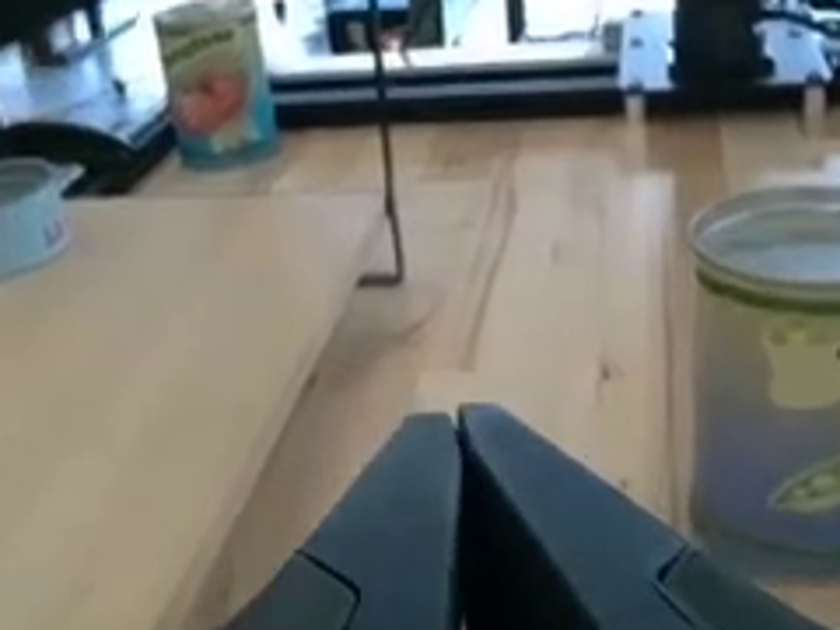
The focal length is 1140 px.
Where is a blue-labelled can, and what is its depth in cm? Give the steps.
Pixel: (817, 253)
Edge pixels: (817, 187), (817, 575)
Span in the image = 575 - 187 = 388 px
Real span: about 11.3 cm
Distance from the camera = focal length * real span / span in the image = 1140 * 11.3 / 388 = 33.2 cm
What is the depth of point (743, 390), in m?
0.315
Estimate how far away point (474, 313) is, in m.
0.506
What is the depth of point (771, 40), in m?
0.726
